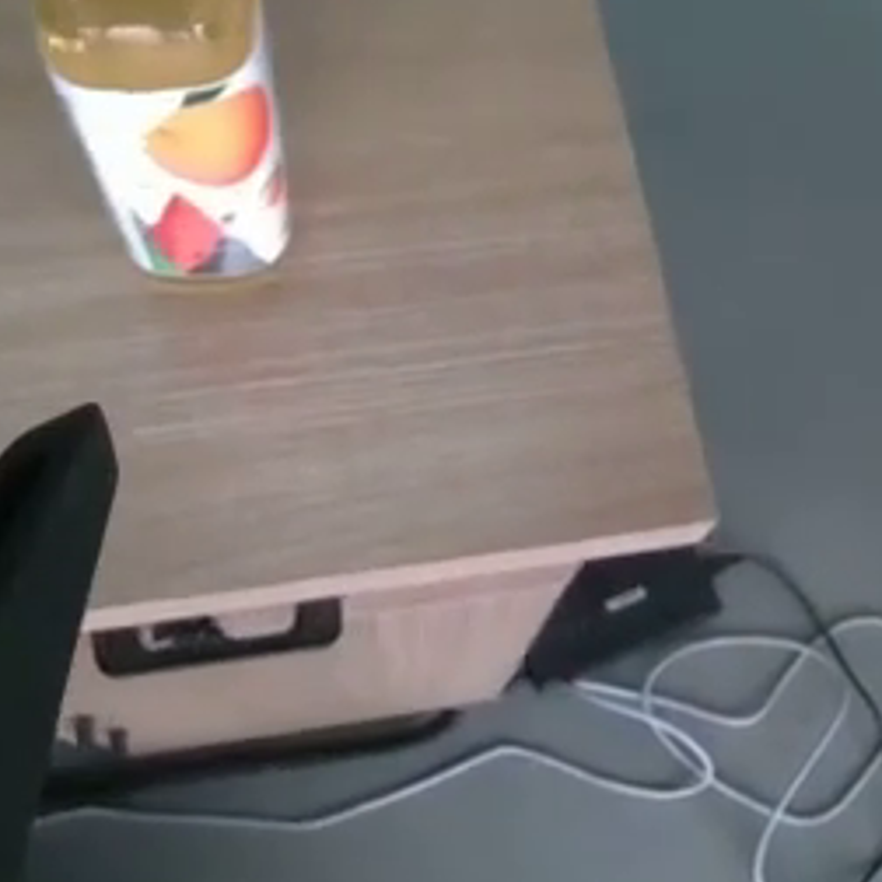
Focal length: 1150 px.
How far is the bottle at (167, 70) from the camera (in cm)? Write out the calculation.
True span ≈ 5.9 cm
Edges: (59, 85), (267, 57)
Apparent span = √((267 − 59)² + (85 − 57)²) = 210 px
Depth = focal length × true span ÷ apparent span = 1150 × 5.9 ÷ 210 = 32.3 cm
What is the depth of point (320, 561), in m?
0.415
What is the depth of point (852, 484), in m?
1.248
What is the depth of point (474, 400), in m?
0.440
